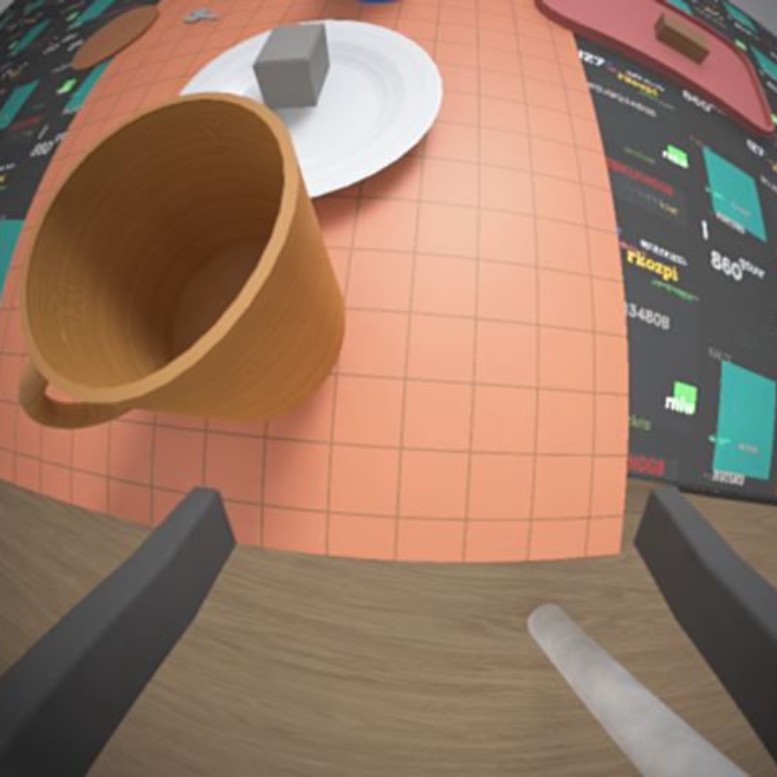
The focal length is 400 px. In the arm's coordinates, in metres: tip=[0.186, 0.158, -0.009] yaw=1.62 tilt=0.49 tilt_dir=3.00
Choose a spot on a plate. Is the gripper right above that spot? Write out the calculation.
Plate: at (352, 104)
Where the gripper would land: (416, 488)
Offset right in the picture ≈ -0.037 m
Offset up in the picture ≈ 0.194 m
Picture right, in the arm's axes = (cos(yaw), sin(yaw)) = (cos(1.62), sin(1.62)) = (-0.049, 0.999)
Picture up, in the arm's axes = (-sin(yaw), cos(yaw)) = (-0.999, -0.049)
Move = offset right × picture right + offset up × picture up = -0.037 × (-0.049, 0.999) + 0.194 × (-0.999, -0.049) = (-0.192, -0.046) m
Target = tip + move = (0.186, 0.158) + (-0.192, -0.046) = (-0.006, 0.112) m
Distance to move = √((-0.192)² + (-0.046)²) = 0.197 m
Lined up (within 0.02 m)? 0.197 ≥ 0.02, so no
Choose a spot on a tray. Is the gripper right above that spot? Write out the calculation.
Tray: at (640, 33)
Where the gripper would land: (416, 488)
Offset right in the picture ≈ 0.191 m
Offset up in the picture ≈ 0.361 m
Picture right, in the arm's axes = (cos(yaw), sin(yaw)) = (cos(1.62), sin(1.62)) = (-0.049, 0.999)
Picture up, in the arm's axes = (-sin(yaw), cos(yaw)) = (-0.999, -0.049)
Move = offset right × picture right + offset up × picture up = 0.191 × (-0.049, 0.999) + 0.361 × (-0.999, -0.049) = (-0.370, 0.173) m
Target = tip + move = (0.186, 0.158) + (-0.370, 0.173) = (-0.184, 0.331) m
Distance to move = √((-0.370)² + 0.173²) = 0.408 m
Lined up (within 0.02 m)? 0.408 ≥ 0.02, so no
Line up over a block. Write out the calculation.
Block: at (293, 65)
Where the gripper would land: (416, 488)
Offset right in the picture ≈ -0.065 m
Offset up in the picture ≈ 0.192 m
Picture right, in the arm's axes = (cos(yaw), sin(yaw)) = (cos(1.62), sin(1.62)) = (-0.049, 0.999)
Picture up, in the arm's axes = (-sin(yaw), cos(yaw)) = (-0.999, -0.049)
Move = offset right × picture right + offset up × picture up = -0.065 × (-0.049, 0.999) + 0.192 × (-0.999, -0.049) = (-0.189, -0.074) m
Target = tip + move = (0.186, 0.158) + (-0.189, -0.074) = (-0.003, 0.084) m
Distance to move = √((-0.189)² + (-0.074)²) = 0.203 m
Lined up already (within 0.02 m)? 0.203 ≥ 0.02, so no
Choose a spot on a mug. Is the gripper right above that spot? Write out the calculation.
Mug: at (177, 269)
Where the gripper would land: (416, 488)
Offset right in the picture ≈ -0.105 m
Offset up in the picture ≈ 0.088 m
Picture right, in the arm's axes = (cos(yaw), sin(yaw)) = (cos(1.62), sin(1.62)) = (-0.049, 0.999)
Picture up, in the arm's axes = (-sin(yaw), cos(yaw)) = (-0.999, -0.049)
Move = offset right × picture right + offset up × picture up = -0.105 × (-0.049, 0.999) + 0.088 × (-0.999, -0.049) = (-0.083, -0.109) m
Target = tip + move = (0.186, 0.158) + (-0.083, -0.109) = (0.103, 0.049) m
Distance to move = √((-0.083)² + (-0.109)²) = 0.137 m
Lined up (within 0.02 m)? 0.137 ≥ 0.02, so no
